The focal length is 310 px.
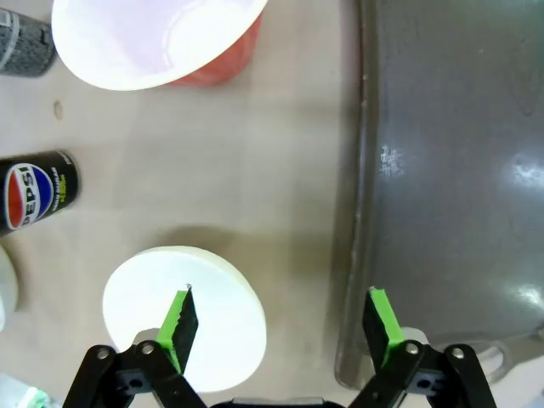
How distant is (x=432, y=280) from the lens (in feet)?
0.71

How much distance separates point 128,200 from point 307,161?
13.4cm

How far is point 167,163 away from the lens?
0.21 metres

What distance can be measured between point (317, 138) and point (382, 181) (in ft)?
0.17

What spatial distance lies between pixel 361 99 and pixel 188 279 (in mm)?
159

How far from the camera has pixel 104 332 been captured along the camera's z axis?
0.801ft

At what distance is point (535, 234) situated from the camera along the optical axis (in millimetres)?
205

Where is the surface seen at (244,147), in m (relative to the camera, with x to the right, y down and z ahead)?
(-0.021, -0.042, 0.202)

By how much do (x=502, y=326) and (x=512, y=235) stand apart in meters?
0.10

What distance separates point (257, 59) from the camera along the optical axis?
189 millimetres

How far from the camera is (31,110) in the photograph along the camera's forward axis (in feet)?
0.65

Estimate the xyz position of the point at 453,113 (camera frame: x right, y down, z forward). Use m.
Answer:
(0.126, -0.069, 0.187)

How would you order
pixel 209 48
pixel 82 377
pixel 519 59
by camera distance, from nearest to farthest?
pixel 82 377 → pixel 209 48 → pixel 519 59

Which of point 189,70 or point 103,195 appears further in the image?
point 103,195

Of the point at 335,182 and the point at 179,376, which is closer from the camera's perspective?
the point at 179,376

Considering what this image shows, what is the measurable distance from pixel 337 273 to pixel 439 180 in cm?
10.1

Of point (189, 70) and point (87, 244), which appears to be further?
point (87, 244)

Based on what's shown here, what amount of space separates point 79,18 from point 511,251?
33.2 cm

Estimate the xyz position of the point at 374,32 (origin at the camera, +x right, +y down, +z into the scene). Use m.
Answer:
(0.066, -0.120, 0.177)

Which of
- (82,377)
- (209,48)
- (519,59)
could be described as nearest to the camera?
(82,377)

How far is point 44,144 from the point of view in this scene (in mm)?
204

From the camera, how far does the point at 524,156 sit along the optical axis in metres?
0.19

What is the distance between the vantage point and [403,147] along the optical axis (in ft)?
0.64
